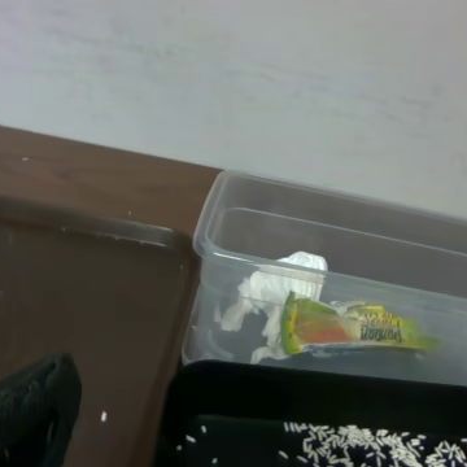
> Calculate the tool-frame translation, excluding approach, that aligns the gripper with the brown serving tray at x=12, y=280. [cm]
Go 21.3 centimetres left and 10.3 centimetres down.
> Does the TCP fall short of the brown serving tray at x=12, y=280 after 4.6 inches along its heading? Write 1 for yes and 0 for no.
1
